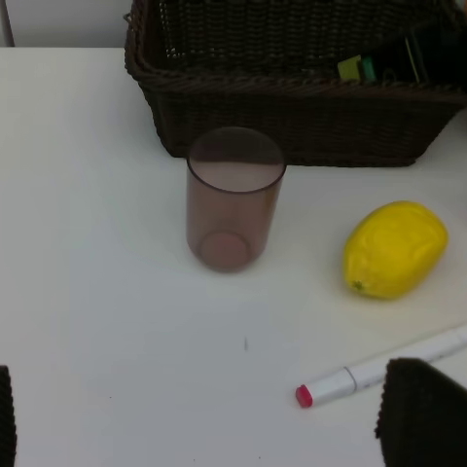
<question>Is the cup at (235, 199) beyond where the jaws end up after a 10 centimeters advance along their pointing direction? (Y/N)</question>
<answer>Y</answer>
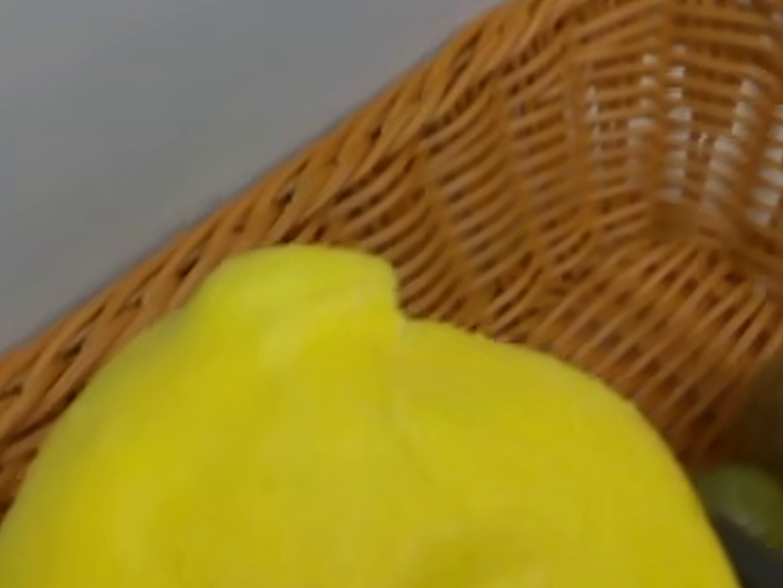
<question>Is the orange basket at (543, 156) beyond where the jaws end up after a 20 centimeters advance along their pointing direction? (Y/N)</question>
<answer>N</answer>
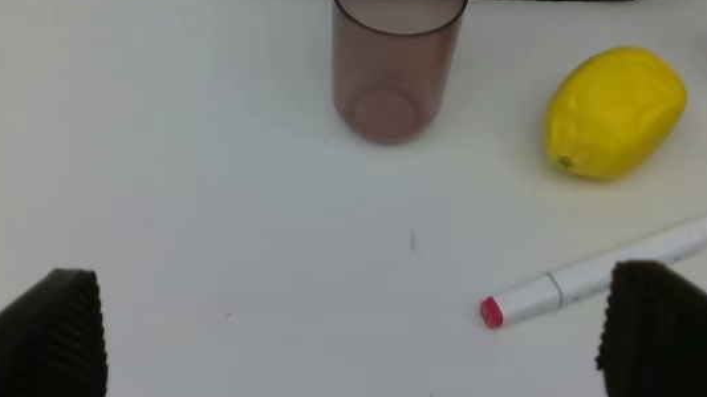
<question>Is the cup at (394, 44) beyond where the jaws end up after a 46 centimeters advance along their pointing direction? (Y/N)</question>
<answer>N</answer>
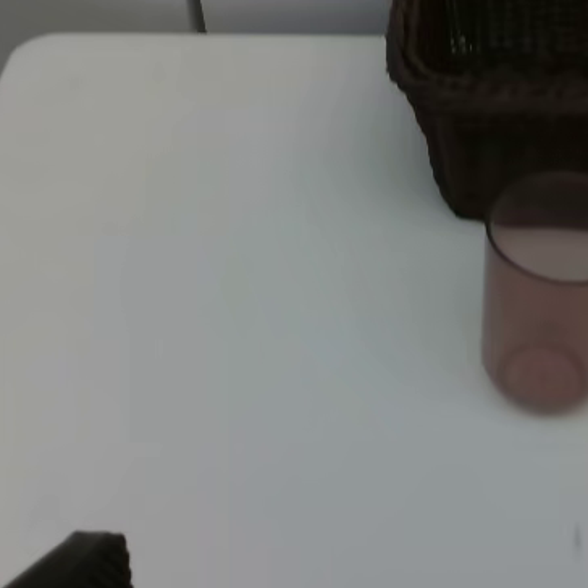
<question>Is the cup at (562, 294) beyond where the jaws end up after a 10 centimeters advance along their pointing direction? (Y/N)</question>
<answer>Y</answer>
